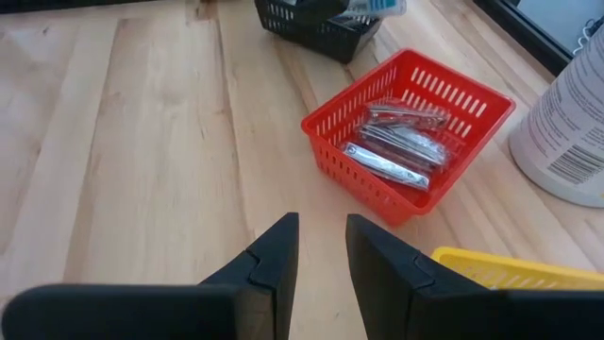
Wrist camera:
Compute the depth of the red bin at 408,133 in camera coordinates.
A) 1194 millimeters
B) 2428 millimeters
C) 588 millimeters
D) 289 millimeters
D)
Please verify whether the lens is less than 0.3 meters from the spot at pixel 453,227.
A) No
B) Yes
B)
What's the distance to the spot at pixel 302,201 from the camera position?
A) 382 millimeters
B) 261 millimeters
B)
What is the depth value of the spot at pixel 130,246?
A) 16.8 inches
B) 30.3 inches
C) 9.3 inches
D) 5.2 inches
C)
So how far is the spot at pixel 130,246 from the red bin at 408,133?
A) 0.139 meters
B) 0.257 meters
B)
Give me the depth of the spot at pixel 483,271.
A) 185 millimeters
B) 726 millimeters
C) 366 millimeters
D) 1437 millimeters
A)
